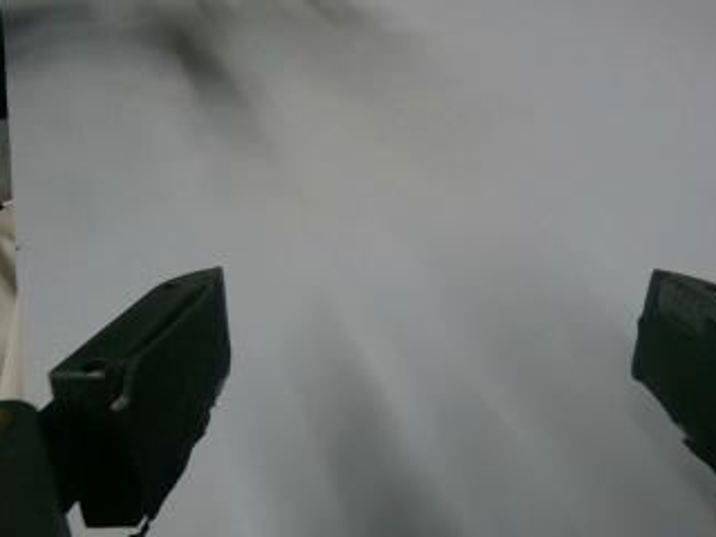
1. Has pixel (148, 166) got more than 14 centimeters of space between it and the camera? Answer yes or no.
yes
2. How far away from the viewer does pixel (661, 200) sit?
It's about 17.5 centimeters away.
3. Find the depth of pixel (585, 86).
Approximately 22.3 centimeters.
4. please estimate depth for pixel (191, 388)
About 7.8 centimeters from the camera.
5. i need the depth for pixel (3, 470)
Pixel (3, 470) sits about 5.4 centimeters away.
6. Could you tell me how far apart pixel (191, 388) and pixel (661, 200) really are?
Estimated: 17.5 centimeters.
